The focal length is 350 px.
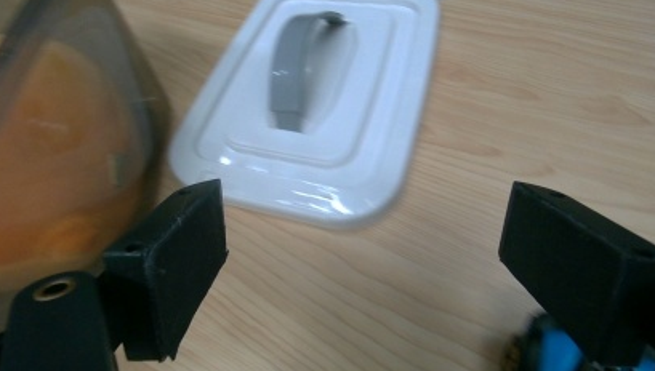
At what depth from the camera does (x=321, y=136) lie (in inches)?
9.55

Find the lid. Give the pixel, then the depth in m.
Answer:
(365, 96), 0.256 m

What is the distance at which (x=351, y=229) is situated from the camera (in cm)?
21.6

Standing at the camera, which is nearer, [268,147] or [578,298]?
[578,298]

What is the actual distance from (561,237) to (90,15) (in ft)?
0.768

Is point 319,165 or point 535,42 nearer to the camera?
point 319,165

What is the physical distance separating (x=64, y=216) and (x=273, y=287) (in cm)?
11.7

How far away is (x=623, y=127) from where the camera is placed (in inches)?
9.01

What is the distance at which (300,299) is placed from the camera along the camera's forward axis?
19.9 centimetres

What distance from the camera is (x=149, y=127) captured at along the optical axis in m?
0.261

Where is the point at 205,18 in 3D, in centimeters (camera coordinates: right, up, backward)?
(-12.1, 16.7, -34.5)

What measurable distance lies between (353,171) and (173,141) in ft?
0.441

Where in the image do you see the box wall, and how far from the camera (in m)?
(71, 152), 0.178 m

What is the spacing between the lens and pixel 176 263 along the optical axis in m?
0.072

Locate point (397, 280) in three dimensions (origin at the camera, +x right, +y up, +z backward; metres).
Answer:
(0.040, -0.054, -0.197)

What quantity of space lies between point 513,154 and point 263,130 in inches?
6.75

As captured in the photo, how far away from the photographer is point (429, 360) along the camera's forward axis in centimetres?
17.6

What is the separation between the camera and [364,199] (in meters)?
0.215

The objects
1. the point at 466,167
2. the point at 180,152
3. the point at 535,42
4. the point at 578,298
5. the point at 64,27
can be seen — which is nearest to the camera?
the point at 578,298
